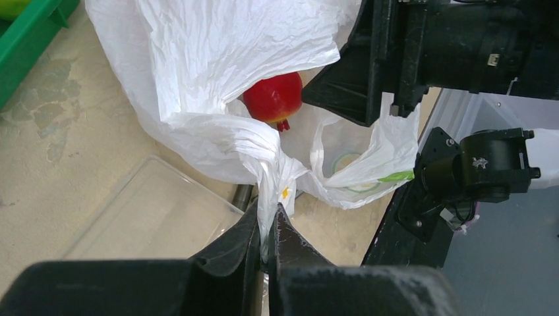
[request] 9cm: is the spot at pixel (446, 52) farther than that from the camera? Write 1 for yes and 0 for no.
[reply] 1
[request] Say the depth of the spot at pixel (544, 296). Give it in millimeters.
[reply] 512mm.
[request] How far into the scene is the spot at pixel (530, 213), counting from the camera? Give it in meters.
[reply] 0.553m.
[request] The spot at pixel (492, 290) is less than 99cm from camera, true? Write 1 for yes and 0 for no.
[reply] 1
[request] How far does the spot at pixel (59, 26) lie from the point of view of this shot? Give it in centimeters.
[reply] 30.5cm.
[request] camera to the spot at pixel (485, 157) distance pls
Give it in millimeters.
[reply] 347mm.
